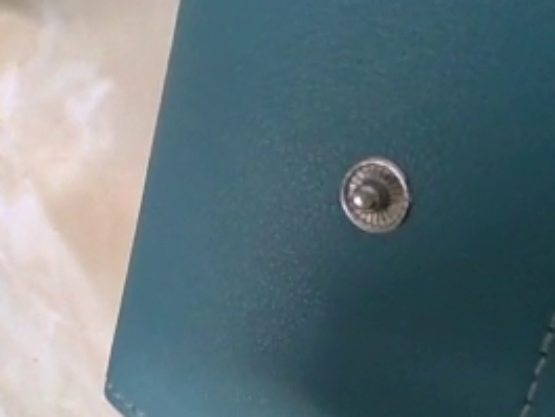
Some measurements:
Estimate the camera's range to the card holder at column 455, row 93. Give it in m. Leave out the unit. 0.089
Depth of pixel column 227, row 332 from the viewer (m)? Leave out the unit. 0.115
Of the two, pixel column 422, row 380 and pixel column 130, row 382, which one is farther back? pixel column 130, row 382
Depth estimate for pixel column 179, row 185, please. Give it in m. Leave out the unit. 0.118
